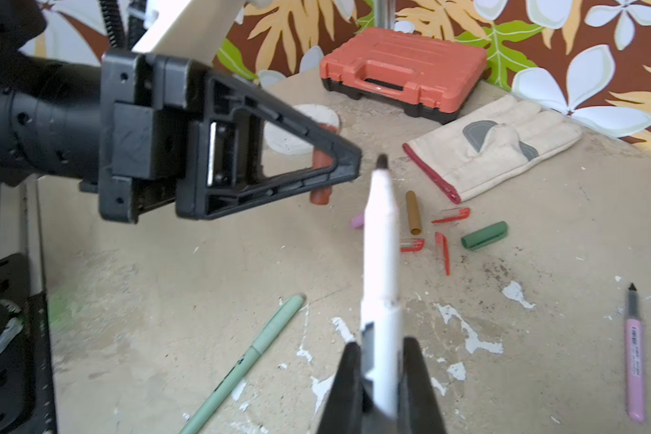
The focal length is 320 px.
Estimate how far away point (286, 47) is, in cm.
68.7
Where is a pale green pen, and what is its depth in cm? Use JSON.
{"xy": [289, 308], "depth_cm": 31.5}
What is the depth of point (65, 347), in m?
0.308
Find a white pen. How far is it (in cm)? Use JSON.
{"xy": [381, 308], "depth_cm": 7.5}
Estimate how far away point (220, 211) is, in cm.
15.3
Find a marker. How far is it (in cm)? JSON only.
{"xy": [632, 324], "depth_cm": 29.1}
